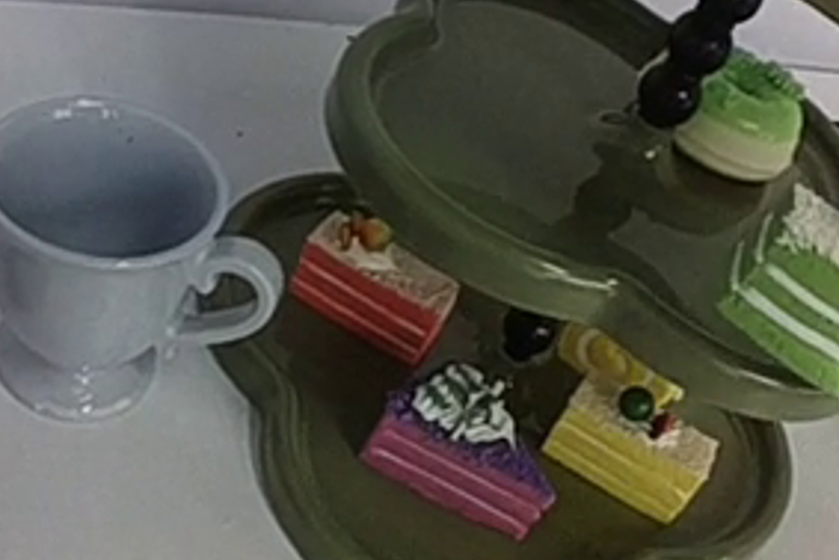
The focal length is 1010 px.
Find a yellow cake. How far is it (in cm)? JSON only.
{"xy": [618, 437], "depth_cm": 38.8}
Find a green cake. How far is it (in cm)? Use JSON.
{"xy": [745, 131], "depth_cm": 36.2}
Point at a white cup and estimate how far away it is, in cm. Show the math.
Position in the image: (105, 200)
Endpoints: (14, 115), (161, 358)
Apparent span = sqrt((161 - 14)^2 + (358 - 115)^2) = 284 px
Actual span ≈ 10.0 cm
Distance = focal length * actual span / apparent span = 1010 * 10.0 / 284 = 35.6 cm
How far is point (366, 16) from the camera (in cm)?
69.0
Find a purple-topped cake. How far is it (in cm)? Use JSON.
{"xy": [449, 442], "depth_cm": 36.5}
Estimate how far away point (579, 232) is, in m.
0.312
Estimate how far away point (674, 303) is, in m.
0.294
